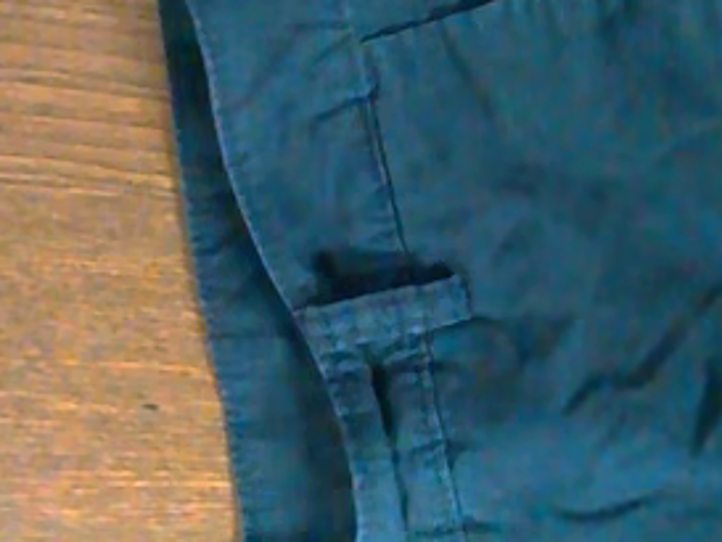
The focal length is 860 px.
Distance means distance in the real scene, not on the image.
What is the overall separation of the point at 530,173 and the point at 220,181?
83 millimetres

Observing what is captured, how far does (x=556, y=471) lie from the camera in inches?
8.66

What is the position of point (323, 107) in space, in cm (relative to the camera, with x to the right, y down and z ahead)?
(-0.9, -4.3, 22.5)

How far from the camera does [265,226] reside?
225mm

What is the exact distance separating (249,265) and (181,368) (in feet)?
0.107

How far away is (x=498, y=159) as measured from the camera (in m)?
0.232

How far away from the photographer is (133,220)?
0.750 ft

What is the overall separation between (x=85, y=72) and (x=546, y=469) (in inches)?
6.27

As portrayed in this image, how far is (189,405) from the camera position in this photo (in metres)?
0.226

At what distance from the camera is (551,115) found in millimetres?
234

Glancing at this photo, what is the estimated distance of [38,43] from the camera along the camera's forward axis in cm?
22.9

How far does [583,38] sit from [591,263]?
6.2cm

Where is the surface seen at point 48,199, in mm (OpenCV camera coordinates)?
(-81, -18, 226)

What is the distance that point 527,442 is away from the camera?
22.0 centimetres

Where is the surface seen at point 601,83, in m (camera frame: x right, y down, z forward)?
(0.067, -0.052, 0.237)

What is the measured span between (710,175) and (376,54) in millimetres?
100

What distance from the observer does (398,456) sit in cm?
21.7
